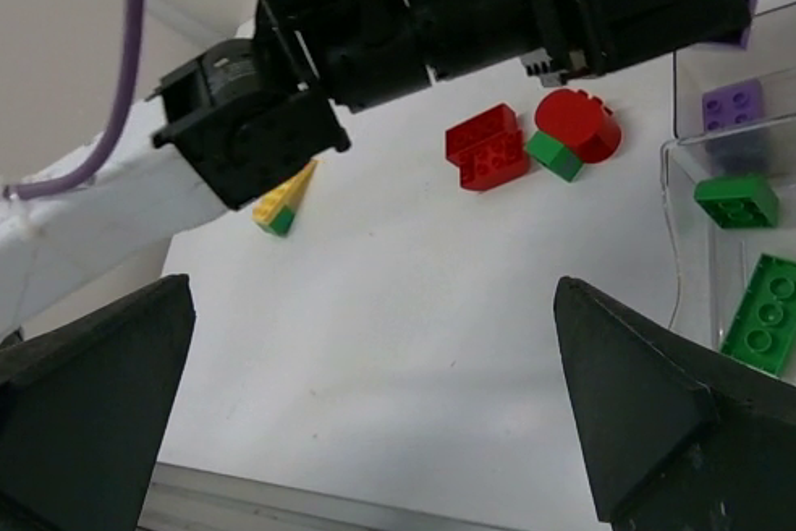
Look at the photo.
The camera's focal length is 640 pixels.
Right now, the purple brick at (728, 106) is 34 centimetres from the gripper tips.
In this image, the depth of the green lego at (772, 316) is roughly 34 centimetres.
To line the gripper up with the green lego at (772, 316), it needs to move 21 centimetres to the right.
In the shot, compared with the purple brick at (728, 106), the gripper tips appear lower.
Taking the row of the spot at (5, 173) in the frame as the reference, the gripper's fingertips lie below it.
